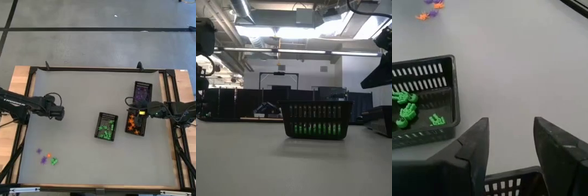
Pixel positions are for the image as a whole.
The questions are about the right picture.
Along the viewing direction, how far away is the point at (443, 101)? Somewhere near 25.9 cm.
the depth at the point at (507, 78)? Close to 28.6 cm.
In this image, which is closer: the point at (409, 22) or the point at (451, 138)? Pretty sure it's the point at (451, 138).
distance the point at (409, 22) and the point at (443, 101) They're about 25.8 cm apart.
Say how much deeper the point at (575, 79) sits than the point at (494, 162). My estimate is 7.5 cm.
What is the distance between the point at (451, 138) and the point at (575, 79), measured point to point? Straight line: 20.9 cm.
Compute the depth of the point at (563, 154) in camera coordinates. That's 6.9 cm.
